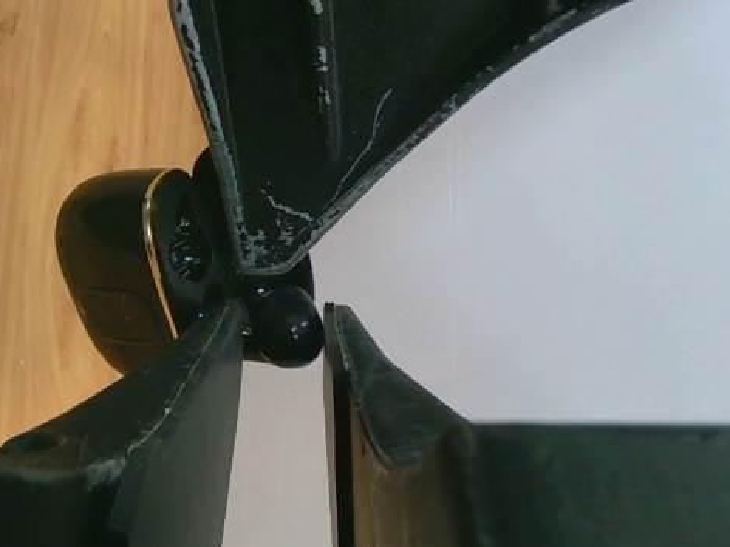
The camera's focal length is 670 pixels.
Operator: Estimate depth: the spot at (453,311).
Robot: The spot at (453,311) sits about 53.5 centimetres away.
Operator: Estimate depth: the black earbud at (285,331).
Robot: The black earbud at (285,331) sits about 14.6 centimetres away.
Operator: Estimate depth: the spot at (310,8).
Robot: The spot at (310,8) sits about 10.8 centimetres away.
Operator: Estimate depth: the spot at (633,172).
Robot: The spot at (633,172) sits about 49.7 centimetres away.
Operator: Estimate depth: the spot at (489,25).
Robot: The spot at (489,25) sits about 11.5 centimetres away.
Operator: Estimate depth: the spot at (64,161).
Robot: The spot at (64,161) sits about 46.1 centimetres away.
